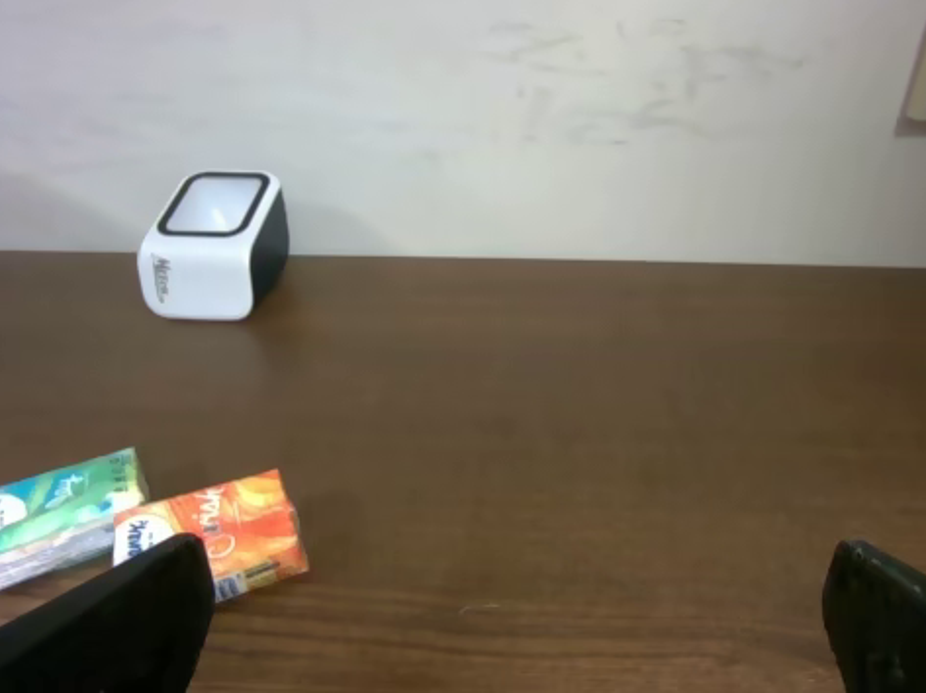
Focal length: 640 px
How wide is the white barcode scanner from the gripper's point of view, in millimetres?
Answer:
120
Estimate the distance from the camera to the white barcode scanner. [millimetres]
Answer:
485
